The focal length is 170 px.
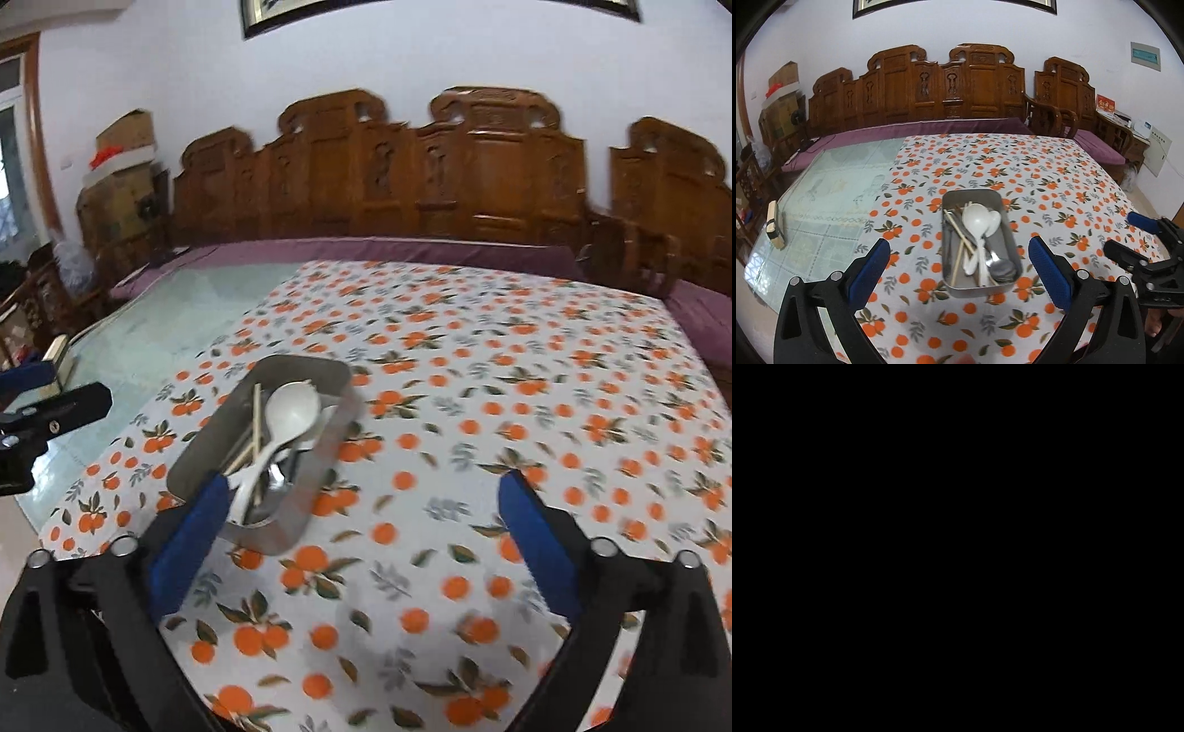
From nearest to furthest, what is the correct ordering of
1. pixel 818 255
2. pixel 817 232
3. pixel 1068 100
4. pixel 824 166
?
pixel 818 255
pixel 817 232
pixel 824 166
pixel 1068 100

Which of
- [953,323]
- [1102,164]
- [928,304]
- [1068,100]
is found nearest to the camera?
[953,323]

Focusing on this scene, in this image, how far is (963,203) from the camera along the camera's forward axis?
1.247 ft

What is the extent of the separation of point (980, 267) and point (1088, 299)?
232 mm

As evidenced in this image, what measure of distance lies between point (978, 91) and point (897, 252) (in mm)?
1297

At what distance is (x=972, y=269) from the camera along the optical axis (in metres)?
0.26

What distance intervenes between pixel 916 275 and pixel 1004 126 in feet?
3.69

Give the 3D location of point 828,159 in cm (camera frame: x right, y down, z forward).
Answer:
(-62.2, -14.7, 63.2)

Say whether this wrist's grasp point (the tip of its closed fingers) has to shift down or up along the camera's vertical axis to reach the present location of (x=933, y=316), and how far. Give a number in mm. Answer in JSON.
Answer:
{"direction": "down", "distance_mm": 163}

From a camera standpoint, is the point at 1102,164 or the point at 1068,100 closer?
the point at 1102,164

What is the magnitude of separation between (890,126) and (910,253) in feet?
3.91

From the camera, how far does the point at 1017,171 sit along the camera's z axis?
0.52m

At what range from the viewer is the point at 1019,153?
611 millimetres

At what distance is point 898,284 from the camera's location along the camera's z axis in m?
0.26

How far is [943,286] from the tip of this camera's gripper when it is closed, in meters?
0.18

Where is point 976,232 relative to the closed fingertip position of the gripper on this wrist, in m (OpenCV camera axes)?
(0.031, 0.044, 0.189)

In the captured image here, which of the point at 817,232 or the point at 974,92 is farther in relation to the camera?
the point at 974,92

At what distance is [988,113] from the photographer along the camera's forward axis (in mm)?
1268

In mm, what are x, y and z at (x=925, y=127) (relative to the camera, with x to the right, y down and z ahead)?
(-239, -445, 1142)

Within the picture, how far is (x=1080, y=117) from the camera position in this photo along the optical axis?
122.8 cm

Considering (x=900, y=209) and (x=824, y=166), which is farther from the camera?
(x=824, y=166)

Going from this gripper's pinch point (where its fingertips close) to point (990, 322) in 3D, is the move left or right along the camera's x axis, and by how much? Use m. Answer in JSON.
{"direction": "right", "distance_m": 0.049}

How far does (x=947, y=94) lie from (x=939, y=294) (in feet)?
4.39

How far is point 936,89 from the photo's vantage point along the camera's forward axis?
1.19 meters

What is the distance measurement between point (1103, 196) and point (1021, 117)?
1057mm

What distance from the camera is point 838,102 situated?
3.792ft

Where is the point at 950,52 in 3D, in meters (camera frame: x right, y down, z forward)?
(-0.071, -1.083, 1.039)
